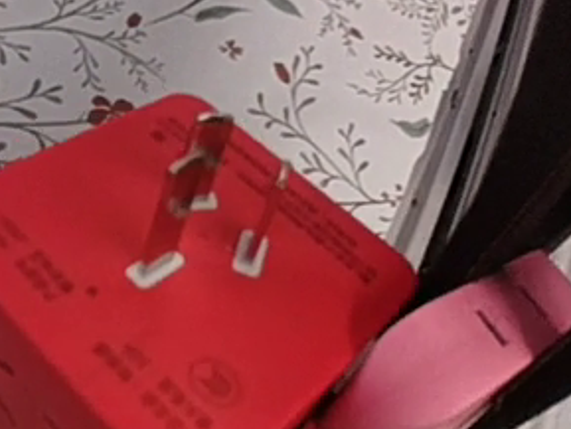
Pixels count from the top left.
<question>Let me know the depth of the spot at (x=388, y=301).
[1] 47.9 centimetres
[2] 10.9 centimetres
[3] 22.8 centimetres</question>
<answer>[2] 10.9 centimetres</answer>
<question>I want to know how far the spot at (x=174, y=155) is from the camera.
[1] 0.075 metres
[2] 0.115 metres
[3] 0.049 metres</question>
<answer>[2] 0.115 metres</answer>
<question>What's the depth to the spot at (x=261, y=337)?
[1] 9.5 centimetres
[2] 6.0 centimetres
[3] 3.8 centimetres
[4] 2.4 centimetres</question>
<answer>[1] 9.5 centimetres</answer>
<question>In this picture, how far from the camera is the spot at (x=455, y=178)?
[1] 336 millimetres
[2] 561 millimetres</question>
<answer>[1] 336 millimetres</answer>
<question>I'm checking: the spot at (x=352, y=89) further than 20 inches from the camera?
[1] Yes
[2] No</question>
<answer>[2] No</answer>
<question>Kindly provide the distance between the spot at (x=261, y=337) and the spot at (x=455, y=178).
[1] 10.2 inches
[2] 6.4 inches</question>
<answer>[1] 10.2 inches</answer>
